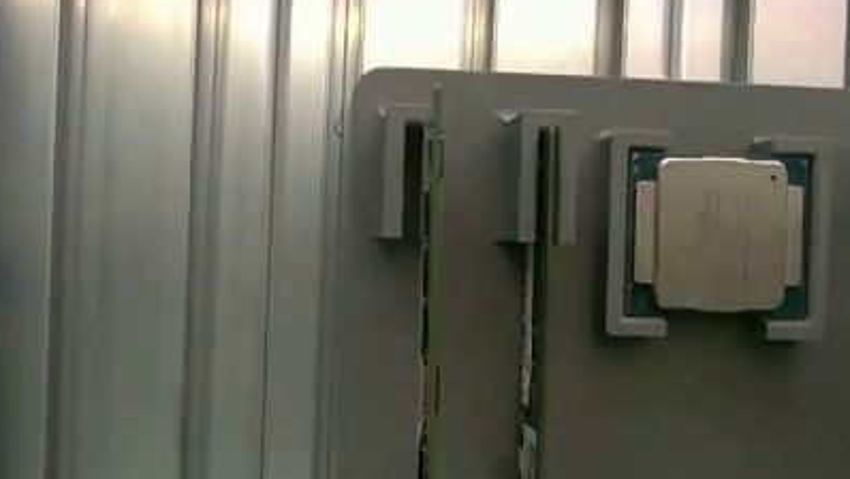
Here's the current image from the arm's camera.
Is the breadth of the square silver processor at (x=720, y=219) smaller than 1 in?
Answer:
No
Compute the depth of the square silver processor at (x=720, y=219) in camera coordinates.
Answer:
0.238 m
